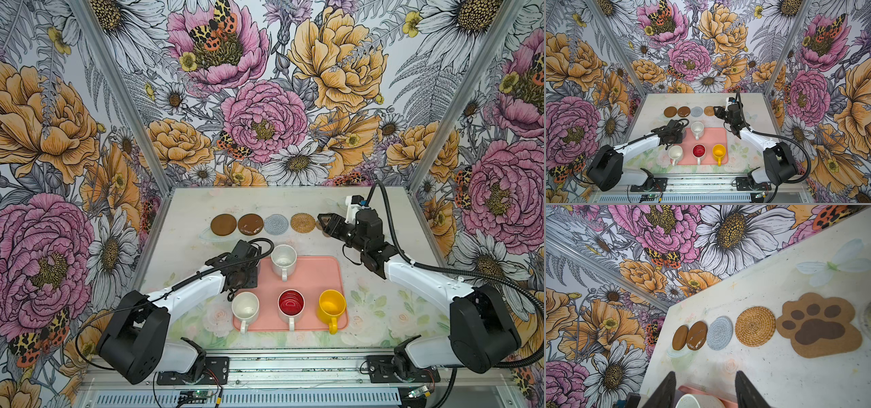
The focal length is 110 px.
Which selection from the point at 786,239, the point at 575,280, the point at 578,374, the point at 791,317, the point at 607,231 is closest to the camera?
the point at 791,317

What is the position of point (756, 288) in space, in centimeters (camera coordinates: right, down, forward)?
(15.9, -6.8, 35.5)

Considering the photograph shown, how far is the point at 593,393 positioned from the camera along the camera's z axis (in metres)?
0.522

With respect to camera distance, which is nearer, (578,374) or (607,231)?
(607,231)

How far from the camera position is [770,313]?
28.7 cm

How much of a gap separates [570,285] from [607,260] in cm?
19.0

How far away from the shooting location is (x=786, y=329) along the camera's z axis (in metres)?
0.245

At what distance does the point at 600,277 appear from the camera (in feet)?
2.050

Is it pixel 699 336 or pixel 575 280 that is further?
pixel 575 280

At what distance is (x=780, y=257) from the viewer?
34.2 centimetres

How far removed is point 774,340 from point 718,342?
0.508ft

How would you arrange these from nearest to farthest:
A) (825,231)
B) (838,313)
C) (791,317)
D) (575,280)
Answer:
(838,313), (791,317), (825,231), (575,280)

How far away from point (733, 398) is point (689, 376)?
16.9cm

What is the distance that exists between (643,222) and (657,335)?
1.986 feet

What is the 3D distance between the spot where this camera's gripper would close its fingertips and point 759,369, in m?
0.213

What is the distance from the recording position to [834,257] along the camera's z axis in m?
0.248

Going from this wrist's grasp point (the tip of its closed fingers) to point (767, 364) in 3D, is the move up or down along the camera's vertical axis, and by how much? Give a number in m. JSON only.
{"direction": "down", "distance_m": 0.056}

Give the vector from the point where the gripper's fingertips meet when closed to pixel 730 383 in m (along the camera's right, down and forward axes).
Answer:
(0.063, 0.116, 0.192)

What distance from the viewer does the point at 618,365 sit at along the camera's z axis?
60.5 centimetres

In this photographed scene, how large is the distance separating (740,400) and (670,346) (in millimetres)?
533

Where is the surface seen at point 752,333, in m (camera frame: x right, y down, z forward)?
(0.123, 0.051, 0.296)

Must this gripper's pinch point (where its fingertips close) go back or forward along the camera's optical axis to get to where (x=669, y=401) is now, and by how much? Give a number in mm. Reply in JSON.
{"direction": "back", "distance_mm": 17}

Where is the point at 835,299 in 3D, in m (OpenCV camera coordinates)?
(0.243, -0.022, 0.211)

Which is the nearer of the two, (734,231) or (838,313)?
(838,313)

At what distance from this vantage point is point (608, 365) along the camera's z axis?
0.579 metres

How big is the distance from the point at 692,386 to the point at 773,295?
35.0 centimetres

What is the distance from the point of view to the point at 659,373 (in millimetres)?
532
